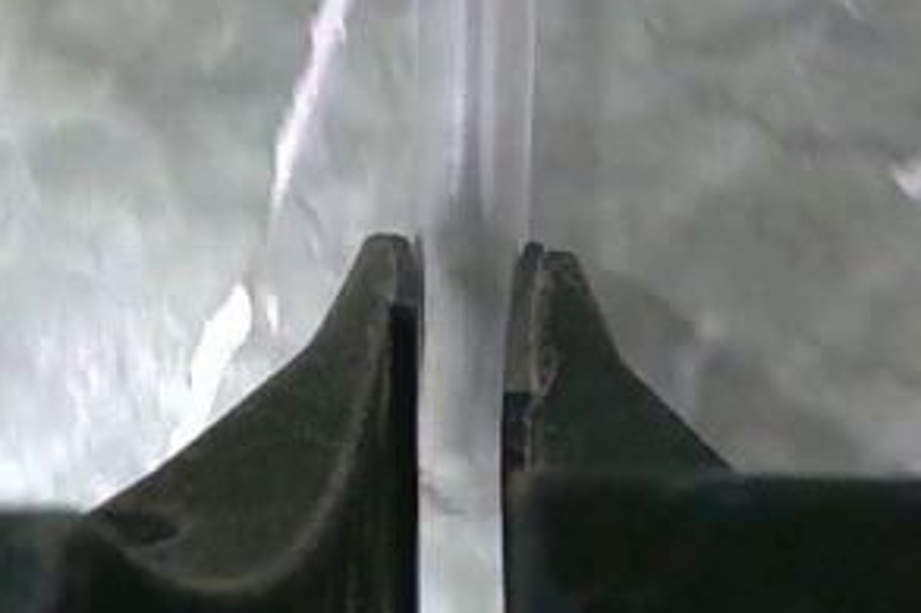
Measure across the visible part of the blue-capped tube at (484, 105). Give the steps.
Actual size ~ 1.3 cm
Endpoints: (416, 104), (532, 106)
Size in the image = sqrt((532 - 416)**2 + (106 - 104)**2) = 116 px
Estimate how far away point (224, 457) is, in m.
0.090
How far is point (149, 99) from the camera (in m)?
0.161
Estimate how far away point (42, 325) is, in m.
0.167
